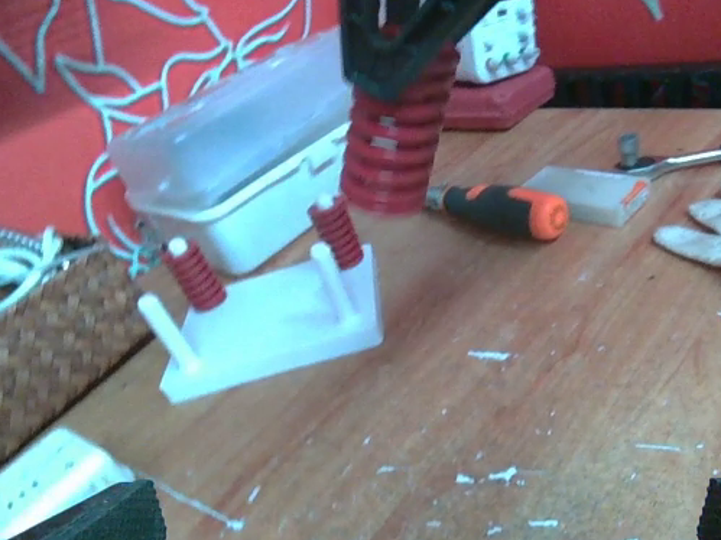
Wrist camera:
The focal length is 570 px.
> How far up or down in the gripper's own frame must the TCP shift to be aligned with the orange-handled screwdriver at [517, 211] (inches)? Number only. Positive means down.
1.8
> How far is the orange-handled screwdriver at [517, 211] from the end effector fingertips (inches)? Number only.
13.8
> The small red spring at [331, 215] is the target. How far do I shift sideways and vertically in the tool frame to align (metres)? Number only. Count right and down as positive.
[-0.076, 0.049]
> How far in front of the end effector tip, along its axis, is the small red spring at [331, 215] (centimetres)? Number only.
34.3
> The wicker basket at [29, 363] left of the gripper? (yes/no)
yes
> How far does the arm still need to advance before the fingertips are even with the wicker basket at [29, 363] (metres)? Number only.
0.259
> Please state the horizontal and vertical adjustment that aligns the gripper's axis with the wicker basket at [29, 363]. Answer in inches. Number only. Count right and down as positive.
[-11.0, 5.1]
